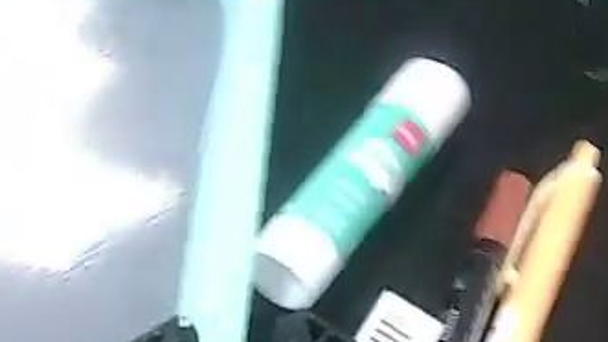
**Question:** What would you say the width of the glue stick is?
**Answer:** The real-world width of the glue stick is close to 0.021 meters.

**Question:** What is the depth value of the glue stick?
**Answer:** The depth of the glue stick is 0.203 meters.

